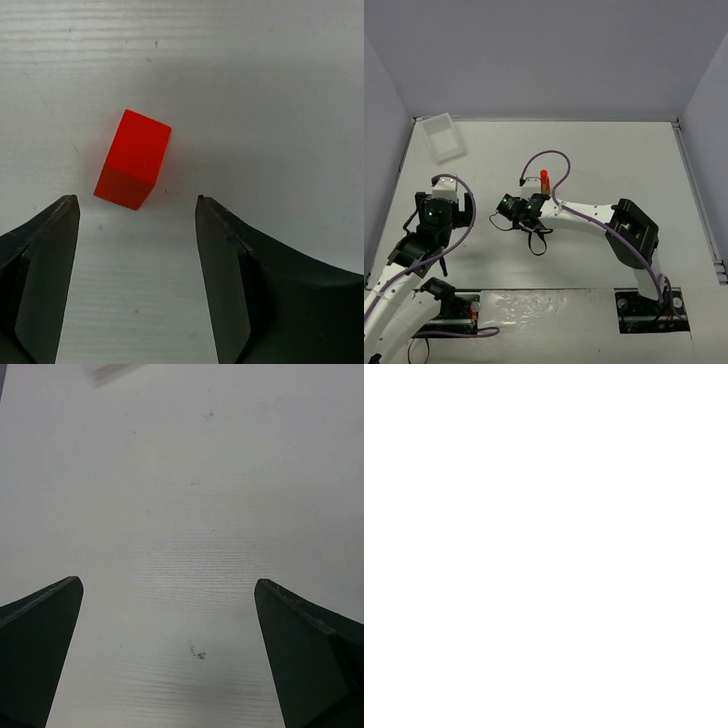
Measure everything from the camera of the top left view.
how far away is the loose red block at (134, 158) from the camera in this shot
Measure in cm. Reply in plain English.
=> Along the camera's viewing axis, the loose red block at (134, 158) is 17 centimetres out.
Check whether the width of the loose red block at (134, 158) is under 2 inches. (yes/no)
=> yes
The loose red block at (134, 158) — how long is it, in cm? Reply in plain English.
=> The maximum extent of the loose red block at (134, 158) is roughly 5 centimetres.
